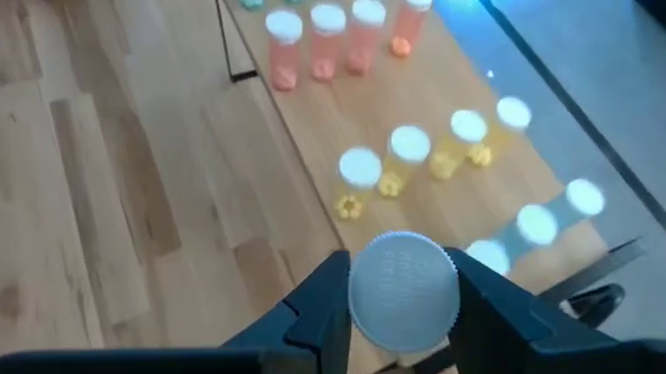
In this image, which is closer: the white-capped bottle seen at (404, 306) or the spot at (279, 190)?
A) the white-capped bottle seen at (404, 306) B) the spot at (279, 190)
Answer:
A) the white-capped bottle seen at (404, 306)
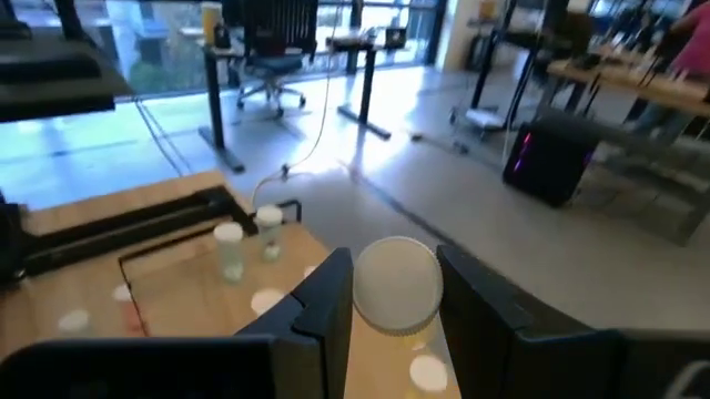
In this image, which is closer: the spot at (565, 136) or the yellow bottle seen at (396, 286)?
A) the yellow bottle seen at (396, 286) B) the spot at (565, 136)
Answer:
A) the yellow bottle seen at (396, 286)
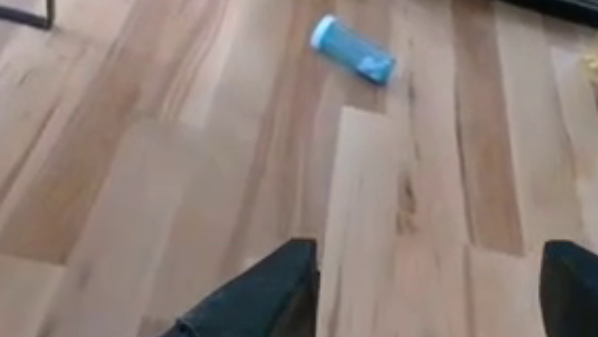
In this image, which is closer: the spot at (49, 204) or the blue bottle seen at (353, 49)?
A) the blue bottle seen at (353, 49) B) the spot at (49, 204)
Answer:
B) the spot at (49, 204)
